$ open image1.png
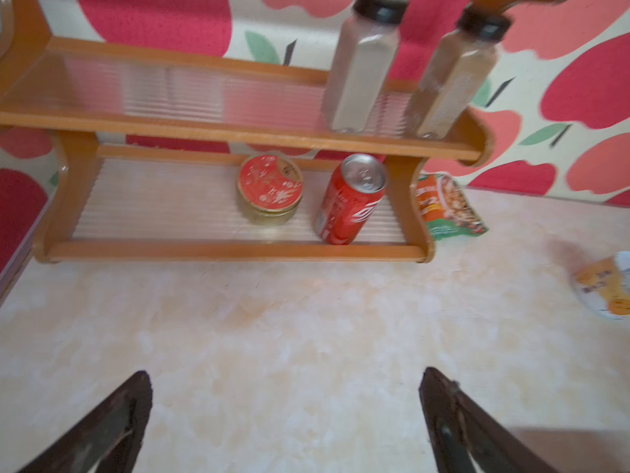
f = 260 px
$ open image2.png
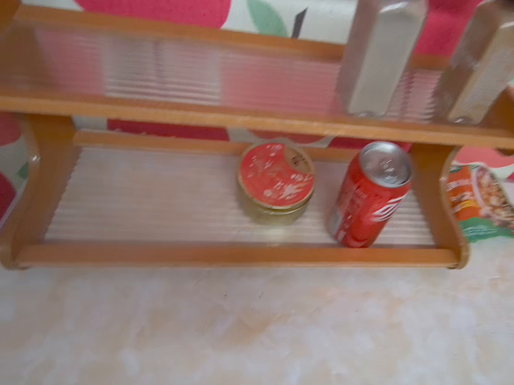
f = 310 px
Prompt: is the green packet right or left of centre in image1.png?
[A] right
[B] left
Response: A

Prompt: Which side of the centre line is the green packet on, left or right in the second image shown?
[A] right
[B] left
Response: A

